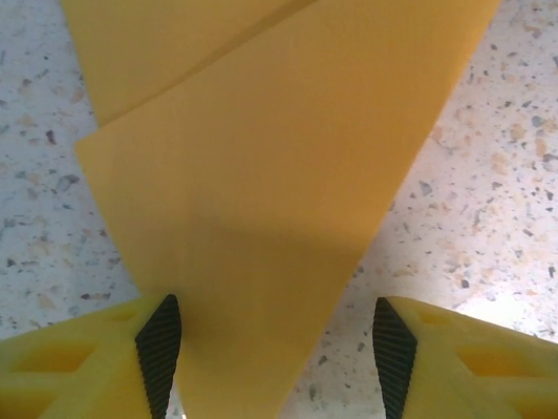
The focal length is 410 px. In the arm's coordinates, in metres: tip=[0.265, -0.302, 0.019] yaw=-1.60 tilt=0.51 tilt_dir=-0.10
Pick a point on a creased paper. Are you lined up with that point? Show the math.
Creased paper: pixel (271, 177)
Spot straight below the gripper: (275, 308)
Error right in the image ≈ -0.002 m
Error up in the image ≈ 0.031 m
Image right, in the arm's axes = (cos(yaw), sin(yaw)) = (cos(-1.60), sin(-1.60)) = (-0.029, -1.000)
Image up, in the arm's axes = (-sin(yaw), cos(yaw)) = (1.000, -0.029)
Move = error right * image right + error up * image up = -0.002 * (-0.029, -1.000) + 0.031 * (1.000, -0.029) = (0.031, 0.001) m
New position = tip + move = (0.265, -0.302) + (0.031, 0.001) = (0.296, -0.301) m
Distance to move = sqrt(0.031^2 + 0.001^2) = 0.031 m
Lined up (within 0.02 m)? 0.031 >= 0.02, so no
